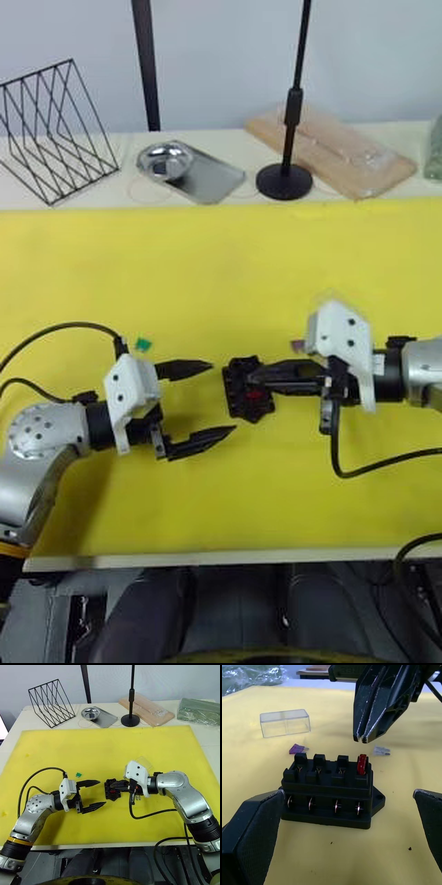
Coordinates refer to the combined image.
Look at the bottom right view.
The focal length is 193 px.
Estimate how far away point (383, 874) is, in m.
0.103
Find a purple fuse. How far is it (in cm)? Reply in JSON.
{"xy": [297, 748], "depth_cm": 22.6}
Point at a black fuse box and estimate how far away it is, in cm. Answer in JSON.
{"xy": [329, 792], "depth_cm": 13.0}
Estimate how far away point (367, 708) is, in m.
0.106
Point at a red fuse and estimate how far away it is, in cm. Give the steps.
Pixel: (362, 764)
Endpoints: (360, 774), (362, 754)
Size in the image = sqrt((362 - 360)^2 + (774 - 754)^2) = 20 px
Actual size ≈ 1.4 cm
Depth = focal length * actual size / size in the image = 193 * 1.4 / 20 = 13.5 cm
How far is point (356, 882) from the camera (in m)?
0.101
